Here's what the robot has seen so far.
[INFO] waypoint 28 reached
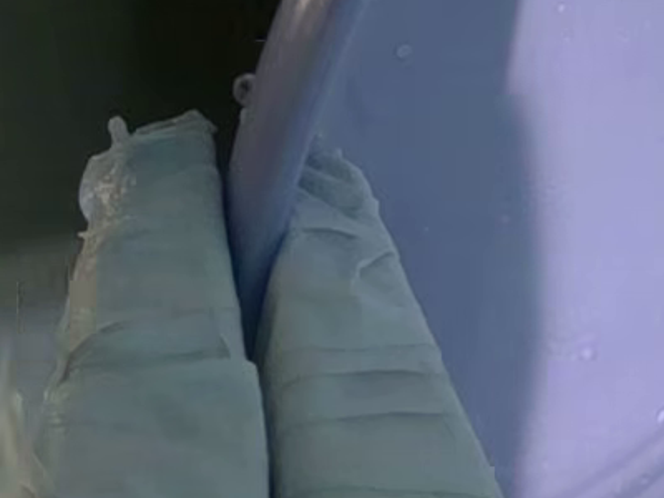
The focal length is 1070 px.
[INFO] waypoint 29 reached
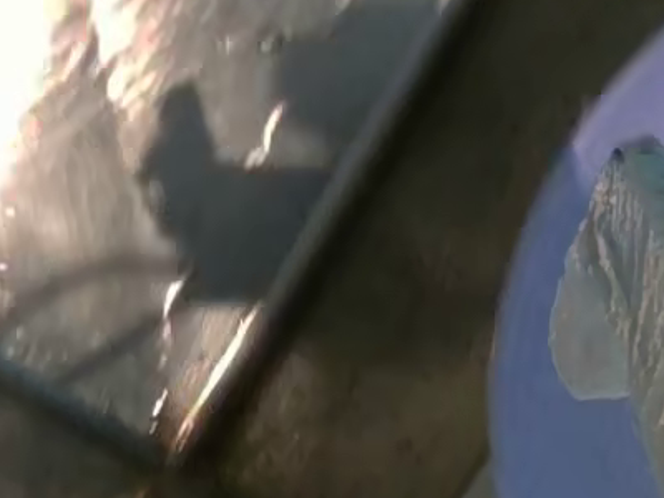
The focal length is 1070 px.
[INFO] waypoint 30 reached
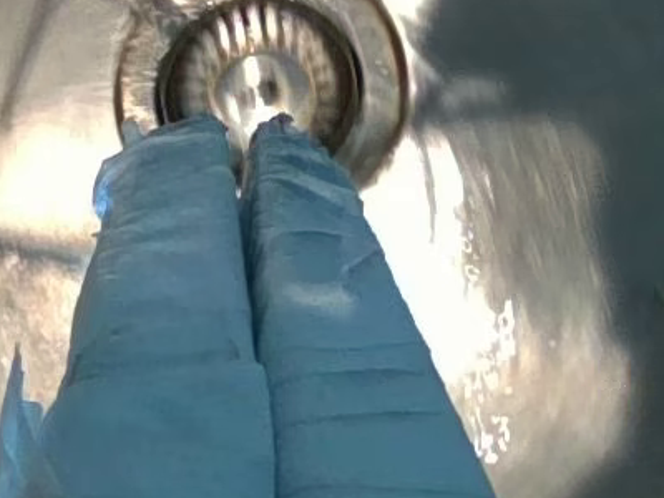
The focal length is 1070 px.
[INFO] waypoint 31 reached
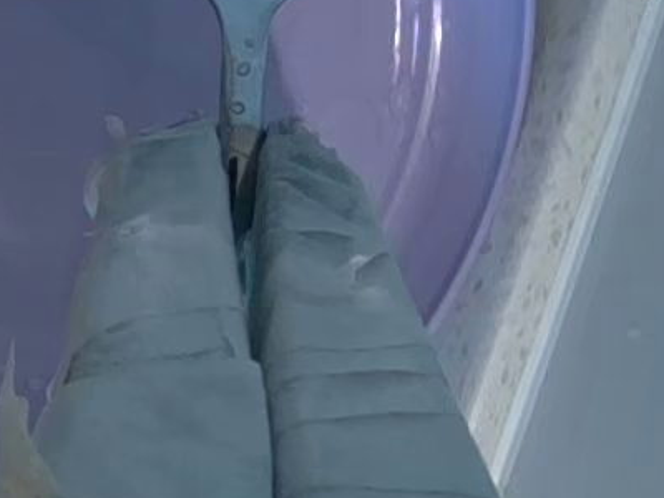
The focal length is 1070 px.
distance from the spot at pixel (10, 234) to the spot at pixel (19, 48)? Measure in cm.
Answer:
~4.2 centimetres
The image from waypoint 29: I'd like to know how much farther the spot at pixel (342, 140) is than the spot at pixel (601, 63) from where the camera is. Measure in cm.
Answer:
~14.8 centimetres
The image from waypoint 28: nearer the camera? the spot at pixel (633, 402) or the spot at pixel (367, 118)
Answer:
The spot at pixel (367, 118)
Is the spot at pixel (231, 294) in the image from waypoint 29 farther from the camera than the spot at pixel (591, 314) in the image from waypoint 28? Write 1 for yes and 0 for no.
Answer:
1
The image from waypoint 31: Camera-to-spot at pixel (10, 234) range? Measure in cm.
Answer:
~23.3 centimetres
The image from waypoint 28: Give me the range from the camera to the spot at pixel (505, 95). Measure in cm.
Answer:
~15.7 centimetres
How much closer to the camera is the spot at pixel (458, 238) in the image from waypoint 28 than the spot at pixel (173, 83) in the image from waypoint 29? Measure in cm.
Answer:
30.5 centimetres
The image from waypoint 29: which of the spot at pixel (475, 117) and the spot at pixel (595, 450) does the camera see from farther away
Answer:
The spot at pixel (475, 117)
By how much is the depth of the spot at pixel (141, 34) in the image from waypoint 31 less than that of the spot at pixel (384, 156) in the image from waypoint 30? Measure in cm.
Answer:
21.4 centimetres
